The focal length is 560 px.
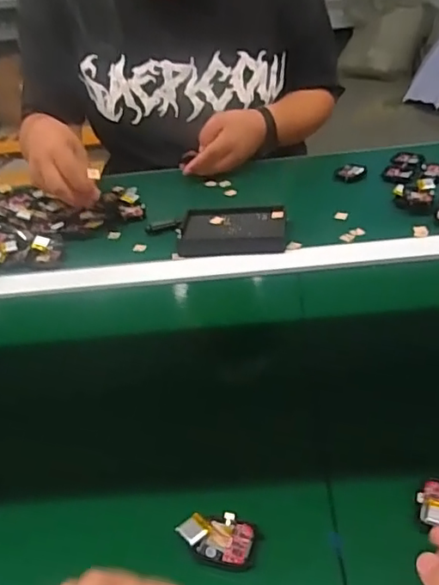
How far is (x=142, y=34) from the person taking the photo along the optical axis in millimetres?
947

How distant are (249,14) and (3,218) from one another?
49.5 cm

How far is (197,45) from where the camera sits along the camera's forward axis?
945mm

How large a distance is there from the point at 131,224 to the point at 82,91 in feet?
1.137

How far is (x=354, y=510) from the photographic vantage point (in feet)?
1.321

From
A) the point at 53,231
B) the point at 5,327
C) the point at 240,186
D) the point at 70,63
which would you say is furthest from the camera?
the point at 70,63

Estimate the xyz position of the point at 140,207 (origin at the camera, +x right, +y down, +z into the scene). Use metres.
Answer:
(-0.114, -0.121, 0.836)

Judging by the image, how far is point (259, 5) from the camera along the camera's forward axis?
0.928m

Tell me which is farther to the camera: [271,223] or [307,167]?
[307,167]

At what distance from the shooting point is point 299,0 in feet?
3.112

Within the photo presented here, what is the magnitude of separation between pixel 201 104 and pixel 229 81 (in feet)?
0.198

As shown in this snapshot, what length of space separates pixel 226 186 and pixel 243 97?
0.193m

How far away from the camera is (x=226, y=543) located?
0.388 meters

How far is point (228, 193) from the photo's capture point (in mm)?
871

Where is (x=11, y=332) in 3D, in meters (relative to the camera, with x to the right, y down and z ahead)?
(-0.248, 0.048, 0.679)

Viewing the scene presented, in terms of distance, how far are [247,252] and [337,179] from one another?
234mm

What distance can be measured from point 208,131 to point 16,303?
0.408m

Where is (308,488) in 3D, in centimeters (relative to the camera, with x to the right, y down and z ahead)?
(7.0, 15.3, 42.3)

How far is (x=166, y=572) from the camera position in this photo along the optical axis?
0.419m

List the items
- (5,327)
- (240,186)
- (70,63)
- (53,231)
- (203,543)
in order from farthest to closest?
(70,63), (240,186), (53,231), (5,327), (203,543)

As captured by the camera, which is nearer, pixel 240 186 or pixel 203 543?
pixel 203 543

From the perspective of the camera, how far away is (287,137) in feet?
3.644

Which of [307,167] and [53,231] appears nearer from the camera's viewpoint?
[53,231]
